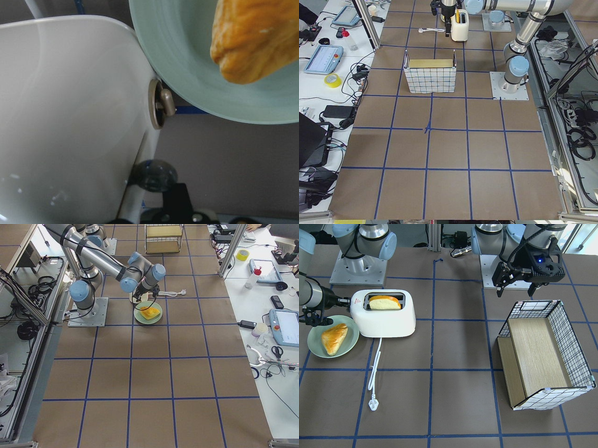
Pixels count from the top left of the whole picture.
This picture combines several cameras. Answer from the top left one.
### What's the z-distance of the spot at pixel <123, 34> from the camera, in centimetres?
about 17.6 cm

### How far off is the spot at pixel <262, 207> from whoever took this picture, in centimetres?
about 31.3 cm

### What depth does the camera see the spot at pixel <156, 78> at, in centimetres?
about 19.4 cm

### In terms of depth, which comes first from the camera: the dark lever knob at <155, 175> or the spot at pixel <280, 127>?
the dark lever knob at <155, 175>

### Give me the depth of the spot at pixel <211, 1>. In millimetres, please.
about 172 mm

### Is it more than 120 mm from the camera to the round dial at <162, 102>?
yes

